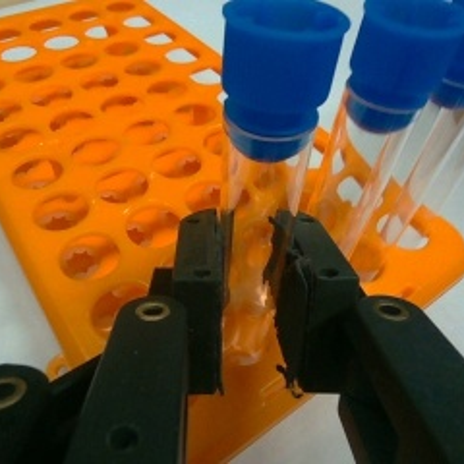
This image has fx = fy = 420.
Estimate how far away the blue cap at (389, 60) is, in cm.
5.7
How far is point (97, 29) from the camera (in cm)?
23.6
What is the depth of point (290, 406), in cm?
9.2
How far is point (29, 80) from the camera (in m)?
0.198
